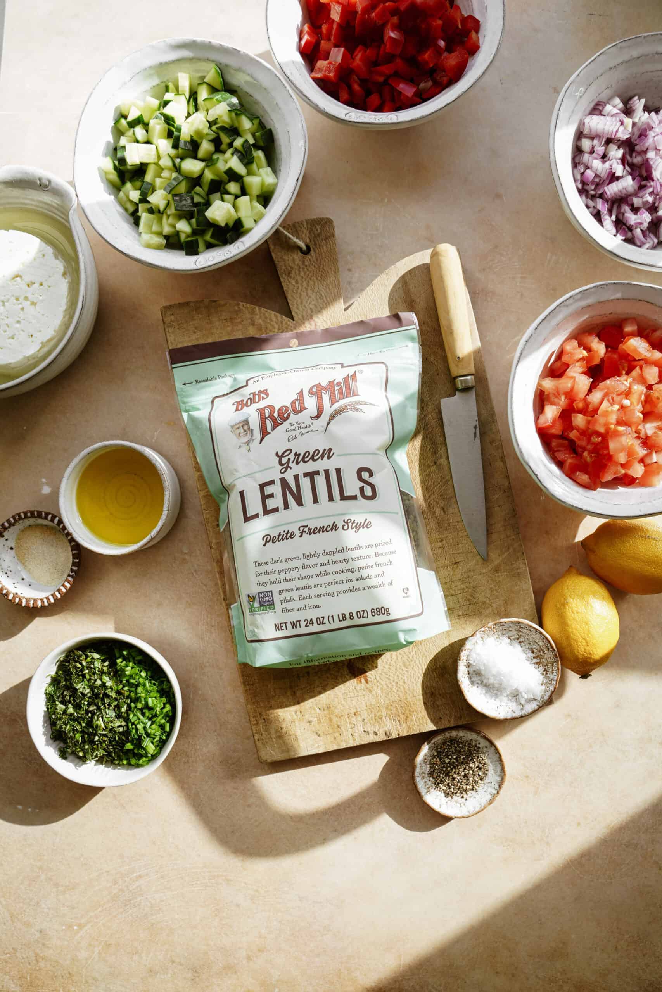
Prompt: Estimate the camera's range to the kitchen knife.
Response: In this image, the depth of the kitchen knife is roughly 61.5 centimetres.

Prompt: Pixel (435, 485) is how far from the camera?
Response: The estimated depth of pixel (435, 485) from the camera is 62.7 centimetres.

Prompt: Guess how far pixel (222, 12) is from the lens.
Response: The picture puts pixel (222, 12) at a depth of 66.4 centimetres.

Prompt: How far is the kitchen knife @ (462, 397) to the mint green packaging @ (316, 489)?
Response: The kitchen knife @ (462, 397) and the mint green packaging @ (316, 489) sit about 13.6 centimetres from each other.

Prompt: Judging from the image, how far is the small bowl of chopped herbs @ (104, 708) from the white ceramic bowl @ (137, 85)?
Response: The actual distance between the small bowl of chopped herbs @ (104, 708) and the white ceramic bowl @ (137, 85) is close to 44.0 centimetres.

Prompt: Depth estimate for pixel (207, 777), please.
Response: In camera coordinates, pixel (207, 777) has a depth of 64.1 centimetres.

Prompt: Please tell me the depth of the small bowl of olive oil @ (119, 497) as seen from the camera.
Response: Along the camera's viewing axis, the small bowl of olive oil @ (119, 497) is 63.2 centimetres out.

